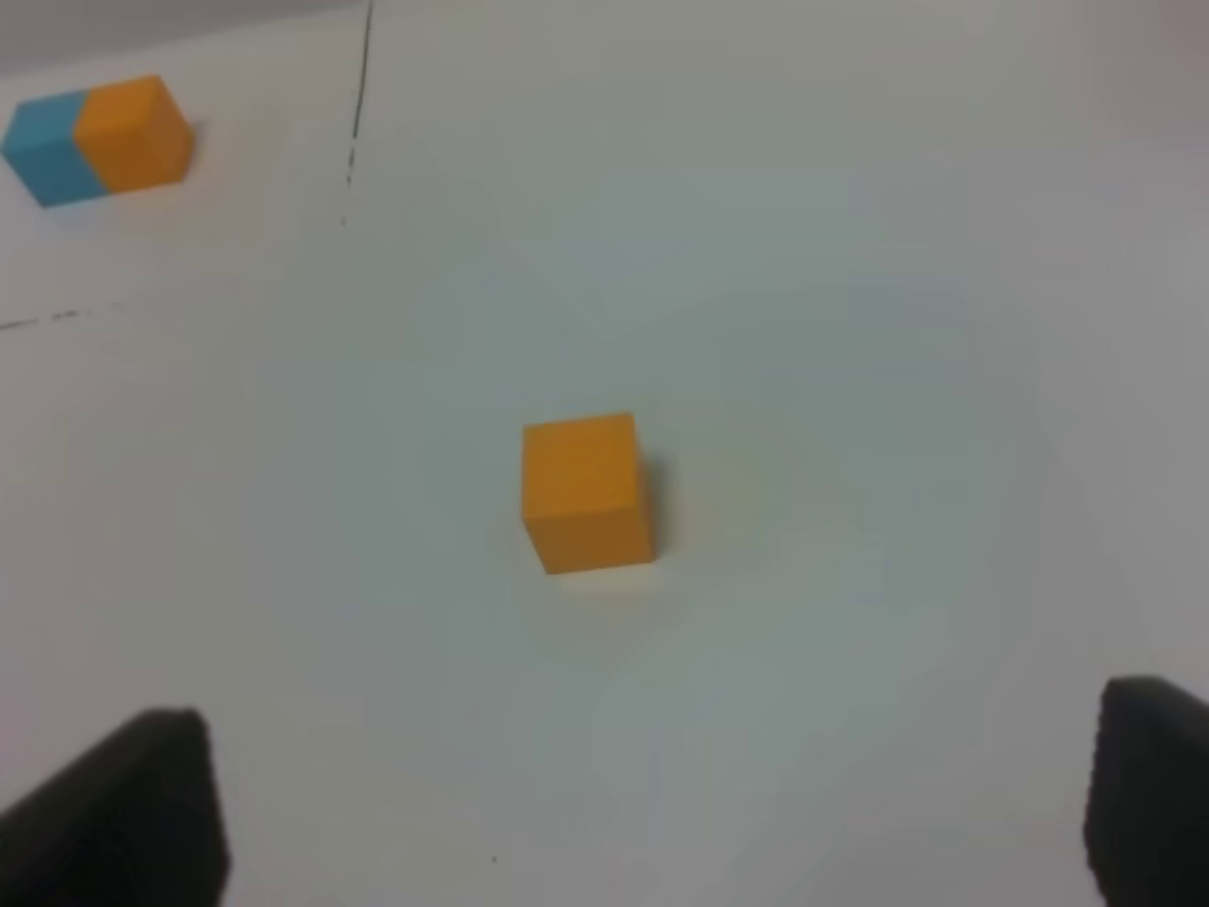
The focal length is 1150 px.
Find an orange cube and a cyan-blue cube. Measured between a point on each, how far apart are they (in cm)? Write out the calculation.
Orange cube: at (586, 509), depth: about 32.9 cm
Cyan-blue cube: at (40, 150), depth: about 48.5 cm
Difference in the image plane: about 27.1 cm
Depth difference = 48.5 - 32.9 = 15.6 cm
Straight-line distance = sqrt(difference in the image plane^2 + depth difference^2) = sqrt(27.1^2 + 15.6^2) = 31.3 cm
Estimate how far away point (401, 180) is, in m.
0.490
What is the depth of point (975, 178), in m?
0.446
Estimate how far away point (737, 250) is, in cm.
43.7
